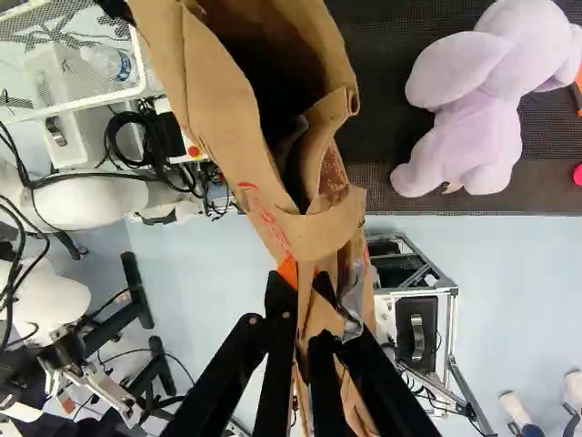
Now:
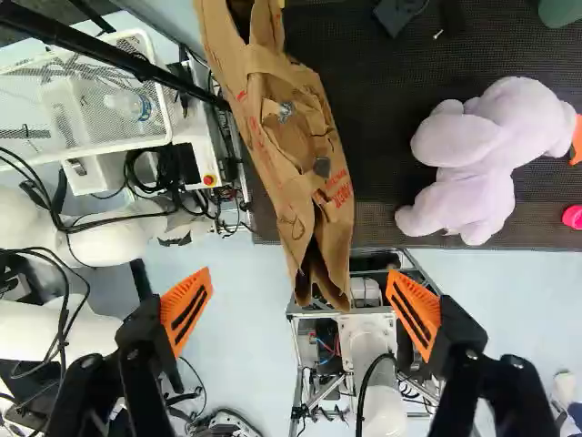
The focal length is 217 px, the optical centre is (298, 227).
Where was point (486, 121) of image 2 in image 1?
[486, 34]
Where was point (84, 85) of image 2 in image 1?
[67, 51]
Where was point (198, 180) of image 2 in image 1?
[183, 152]
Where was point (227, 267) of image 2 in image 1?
[221, 260]
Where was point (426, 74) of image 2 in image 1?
[419, 16]
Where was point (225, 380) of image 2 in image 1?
hidden
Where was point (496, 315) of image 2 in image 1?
[503, 308]
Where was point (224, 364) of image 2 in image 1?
hidden
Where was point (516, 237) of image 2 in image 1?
[524, 199]
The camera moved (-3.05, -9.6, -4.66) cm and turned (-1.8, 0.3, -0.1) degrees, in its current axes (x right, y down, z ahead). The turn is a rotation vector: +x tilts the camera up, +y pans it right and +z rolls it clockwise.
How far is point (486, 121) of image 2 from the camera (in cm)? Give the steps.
In image 1: (486, 34)
Lens distortion: too large to triangulate
Depth ≈ 28.9 cm
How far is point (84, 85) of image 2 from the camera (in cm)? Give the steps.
In image 1: (67, 51)
Lens distortion: too large to triangulate
Depth ≈ 54.2 cm
